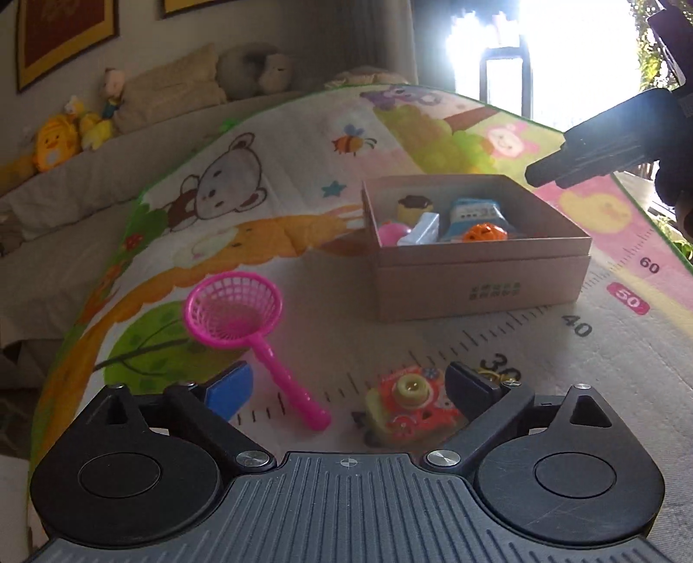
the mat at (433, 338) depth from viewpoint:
244mm.
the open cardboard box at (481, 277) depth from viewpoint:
239mm.
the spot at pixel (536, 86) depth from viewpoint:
1965mm.
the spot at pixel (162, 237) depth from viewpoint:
587mm.
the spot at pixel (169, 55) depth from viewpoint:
973mm.
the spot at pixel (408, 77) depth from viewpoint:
815mm.
